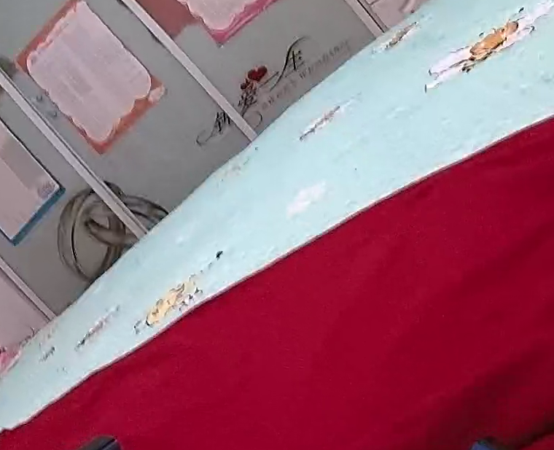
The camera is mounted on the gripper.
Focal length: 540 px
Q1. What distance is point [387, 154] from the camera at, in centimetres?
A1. 49.3 centimetres.

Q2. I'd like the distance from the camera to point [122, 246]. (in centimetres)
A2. 253.9 centimetres.

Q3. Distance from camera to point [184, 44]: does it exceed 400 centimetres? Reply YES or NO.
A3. NO.

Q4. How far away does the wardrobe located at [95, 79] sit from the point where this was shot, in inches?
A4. 91.2 inches.

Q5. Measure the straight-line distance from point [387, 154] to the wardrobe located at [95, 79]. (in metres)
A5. 2.131 metres.

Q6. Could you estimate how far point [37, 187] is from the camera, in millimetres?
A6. 2461 millimetres.

